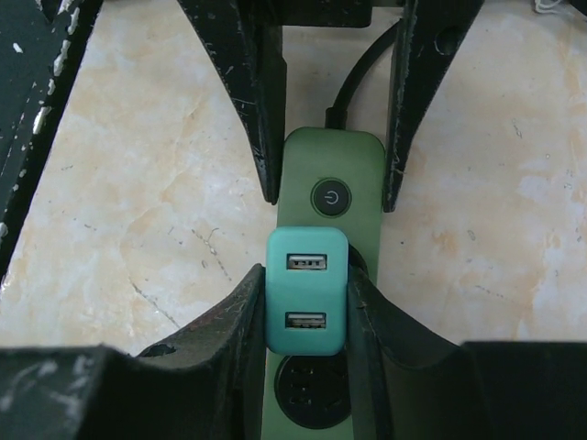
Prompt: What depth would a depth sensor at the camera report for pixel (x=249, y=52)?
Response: 12.8 cm

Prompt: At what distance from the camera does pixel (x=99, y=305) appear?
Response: 20.4 cm

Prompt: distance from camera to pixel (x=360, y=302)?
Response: 10.8 cm

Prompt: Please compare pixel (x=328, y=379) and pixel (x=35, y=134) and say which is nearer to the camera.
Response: Pixel (x=328, y=379)

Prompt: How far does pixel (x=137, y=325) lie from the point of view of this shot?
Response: 20.3 cm

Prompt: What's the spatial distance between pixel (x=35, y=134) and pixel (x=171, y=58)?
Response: 7.9 cm

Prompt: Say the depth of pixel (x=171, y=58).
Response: 21.2 cm

